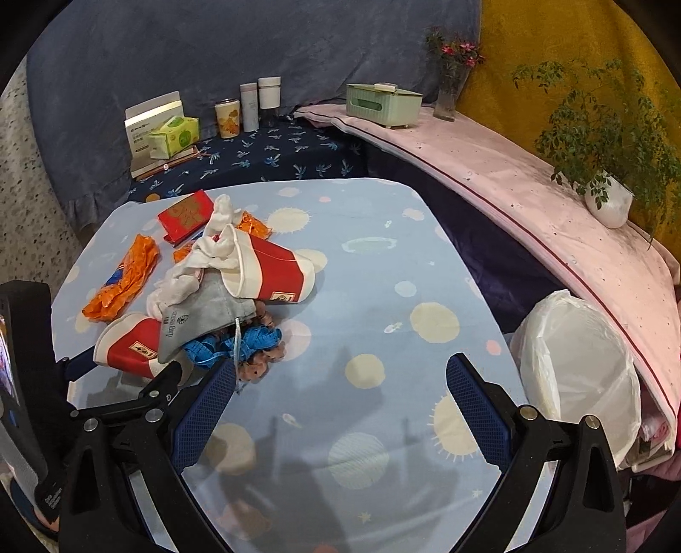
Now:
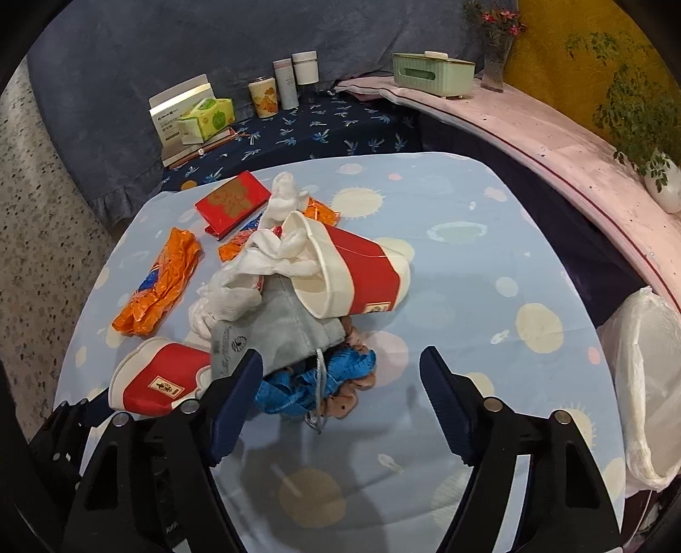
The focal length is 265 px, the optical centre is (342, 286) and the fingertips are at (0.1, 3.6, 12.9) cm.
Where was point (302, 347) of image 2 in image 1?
[225, 316]
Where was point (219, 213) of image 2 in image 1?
[176, 224]
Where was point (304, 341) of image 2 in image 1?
[227, 312]
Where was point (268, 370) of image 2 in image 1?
[200, 333]
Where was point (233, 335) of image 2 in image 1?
[179, 314]
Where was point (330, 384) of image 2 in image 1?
[244, 349]
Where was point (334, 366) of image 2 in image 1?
[249, 336]
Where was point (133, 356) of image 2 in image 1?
[116, 324]
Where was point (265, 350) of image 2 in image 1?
[199, 319]
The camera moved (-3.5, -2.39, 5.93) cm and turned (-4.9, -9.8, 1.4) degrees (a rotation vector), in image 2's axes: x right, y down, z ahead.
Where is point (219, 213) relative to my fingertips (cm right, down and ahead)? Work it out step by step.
Same point in image 1: (176, 224)
Lens distortion: too large to triangulate
Estimated depth ≈ 27.6 cm
Right of the camera ≈ -14.3 cm
Down from the camera ≈ -8.4 cm
Offset = (right, down, depth) - fingertips = (-14.3, -8.4, 27.6) - (0.1, 3.6, 12.9) = (-14.4, -12.0, 14.7) cm
Would closing now pinch that exact spot? no
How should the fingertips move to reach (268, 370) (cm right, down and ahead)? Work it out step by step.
Same point in image 1: (200, 333)
Lens distortion: noticeable, but triangulation still works here
Without the rotation = (200, 333) rotated by (4.9, 9.8, -1.4) degrees = (256, 310)
Disparity in y = 310 - 370 = -60 px
Pixels from centre = 310 - 286 = 24 px
Depth = (focal length × move down - pixels from centre × move ahead) / disparity = (265 × (-2.39) - 24 × 5.93) / (-60) = (-633.35 - 142.32) / (-60) = -775.67 / (-60) = 12.9 cm
Right of the camera ≈ -3.8 cm
Down from the camera ≈ 4.4 cm
Offset = (right, down, depth) - fingertips = (-3.8, 4.4, 12.9) - (0.1, 3.6, 12.9) = (-3.9, 0.8, 0.0) cm
Would closing now pinch that exact spot? maybe
